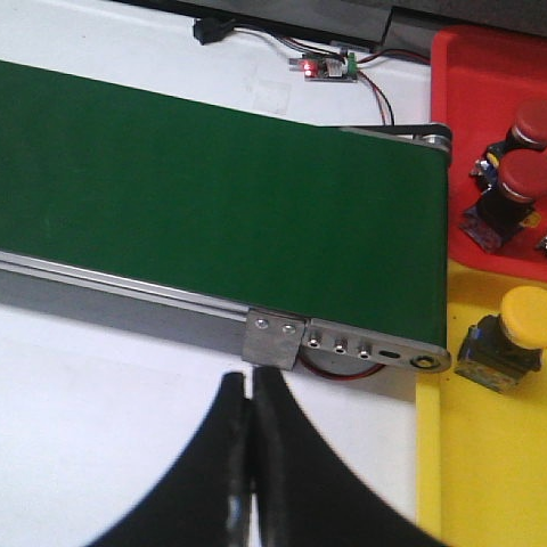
Operator: To put the red button at (541, 122) dead centre, is aiming the camera a bit more to the right the correct fix?
Robot: yes
Operator: If I draw an arrow from the gripper to the yellow button at (537, 321), does it point right or left?
Robot: right
